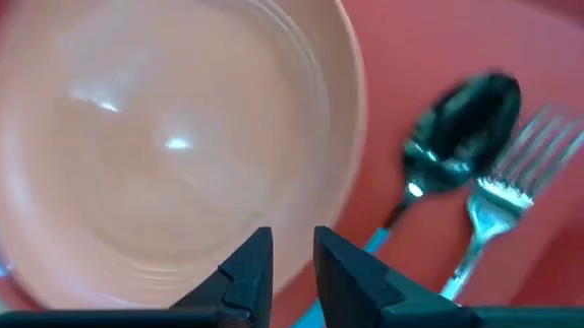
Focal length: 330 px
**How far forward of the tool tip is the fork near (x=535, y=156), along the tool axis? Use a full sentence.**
To be level with the fork near (x=535, y=156), the gripper must still advance 6.3cm.

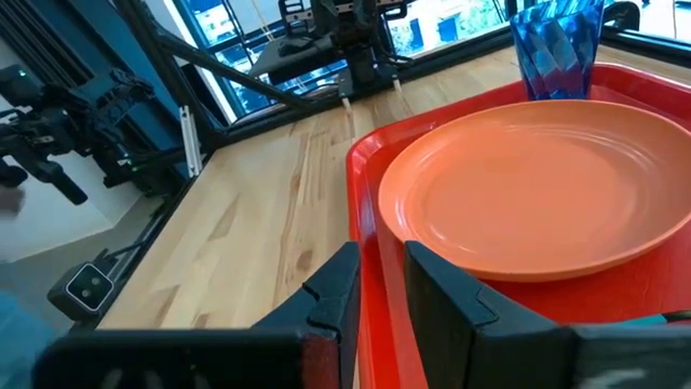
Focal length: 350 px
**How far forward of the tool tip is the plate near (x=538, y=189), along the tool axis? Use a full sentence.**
To be level with the plate near (x=538, y=189), the gripper must still advance 21.2cm.

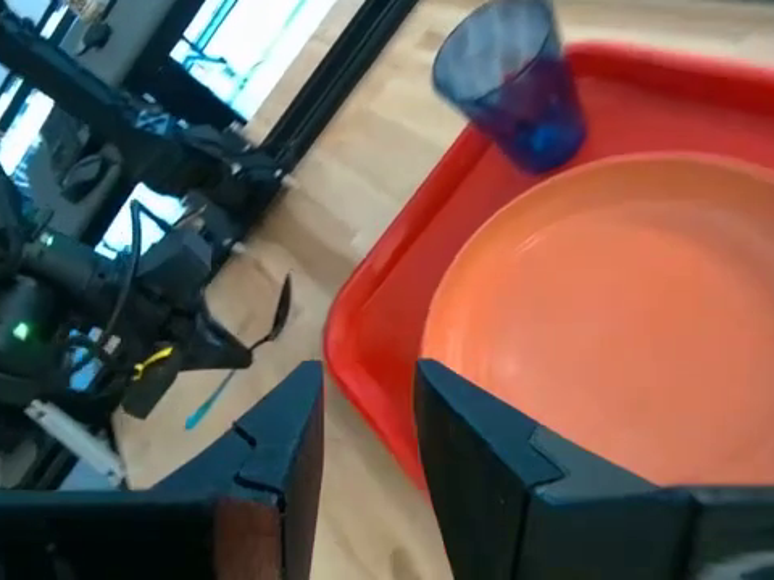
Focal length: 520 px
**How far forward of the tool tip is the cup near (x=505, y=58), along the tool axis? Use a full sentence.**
To be level with the cup near (x=505, y=58), the gripper must still advance 33.7cm.

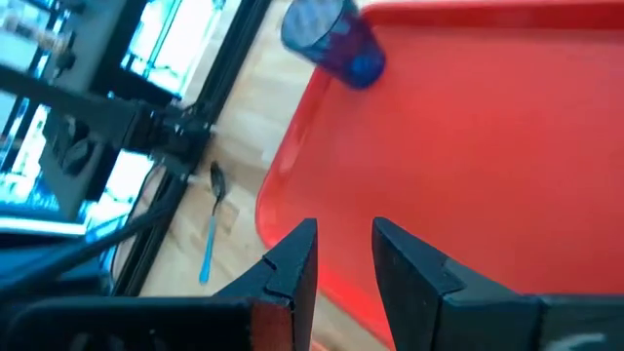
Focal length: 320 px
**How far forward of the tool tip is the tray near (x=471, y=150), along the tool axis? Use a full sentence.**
To be level with the tray near (x=471, y=150), the gripper must still advance 20.8cm.

